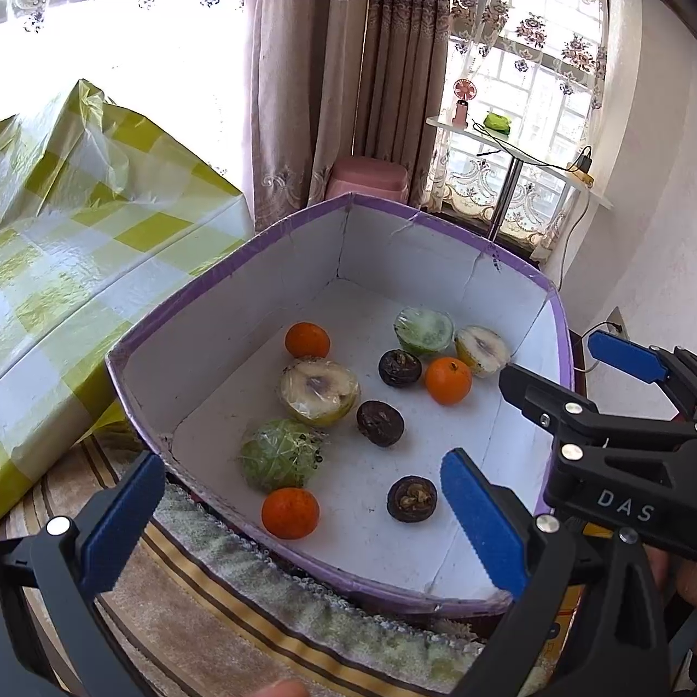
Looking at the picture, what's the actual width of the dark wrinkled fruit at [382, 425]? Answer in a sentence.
From the image, the width of the dark wrinkled fruit at [382, 425] is estimated at 4.1 centimeters.
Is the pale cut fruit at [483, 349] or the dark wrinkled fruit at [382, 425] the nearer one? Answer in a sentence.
For the pale cut fruit at [483, 349] versus the dark wrinkled fruit at [382, 425], closer to the camera is the dark wrinkled fruit.
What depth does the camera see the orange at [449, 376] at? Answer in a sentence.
The camera sees the orange at [449, 376] at a depth of 28.5 centimeters.
